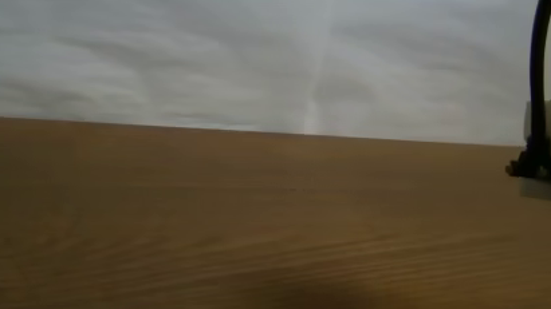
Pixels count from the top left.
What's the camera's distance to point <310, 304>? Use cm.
35.2 centimeters

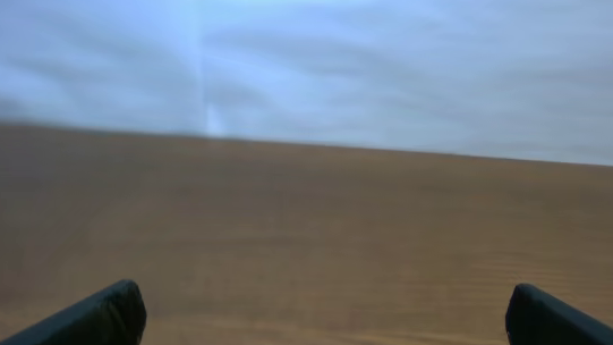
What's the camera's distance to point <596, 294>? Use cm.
36.8 centimeters

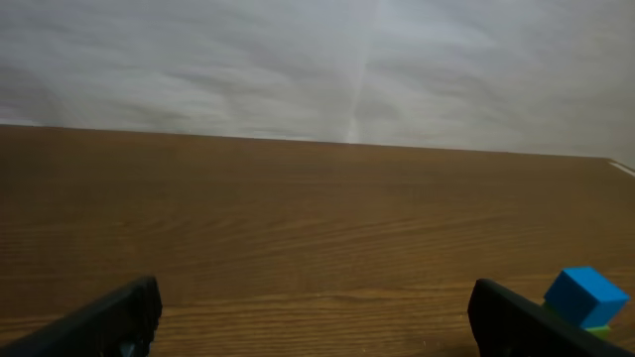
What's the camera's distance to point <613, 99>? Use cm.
78.6 centimeters

